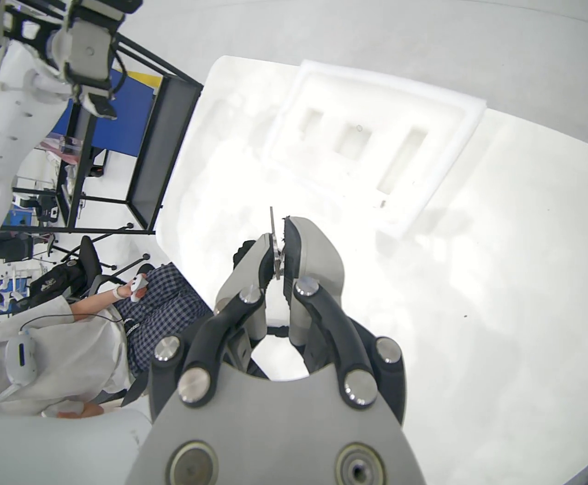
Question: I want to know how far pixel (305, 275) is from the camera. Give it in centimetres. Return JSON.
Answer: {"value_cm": 10.0}

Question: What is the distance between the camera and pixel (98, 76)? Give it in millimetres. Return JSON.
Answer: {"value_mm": 222}

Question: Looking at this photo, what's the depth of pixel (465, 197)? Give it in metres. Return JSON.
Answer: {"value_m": 0.300}

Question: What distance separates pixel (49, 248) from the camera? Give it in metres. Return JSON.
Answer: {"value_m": 1.972}

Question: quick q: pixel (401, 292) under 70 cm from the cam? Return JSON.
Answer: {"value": true}

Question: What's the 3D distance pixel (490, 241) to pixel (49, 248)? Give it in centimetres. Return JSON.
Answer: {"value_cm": 318.4}

